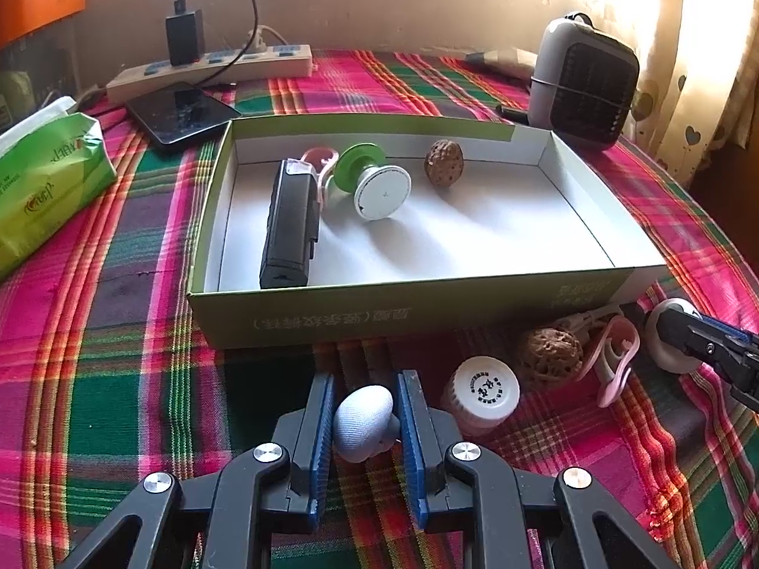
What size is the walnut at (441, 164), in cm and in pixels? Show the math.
Physical size ≈ 2.6 cm
Opposite edges: (423, 168), (464, 160)
Size in pixels = √((464 − 423)² + (168 − 160)²) = 42 px
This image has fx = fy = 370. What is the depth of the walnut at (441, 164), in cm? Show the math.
Depth = focal length × physical size ÷ size in pixels = 370 × 2.6 ÷ 42 = 22.9 cm
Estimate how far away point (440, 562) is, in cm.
9.7
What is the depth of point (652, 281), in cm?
16.6
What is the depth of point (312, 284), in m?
0.168
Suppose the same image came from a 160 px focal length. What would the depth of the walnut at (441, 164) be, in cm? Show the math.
Depth = focal length × physical size ÷ size in pixels = 160 × 2.6 ÷ 42 = 9.9 cm
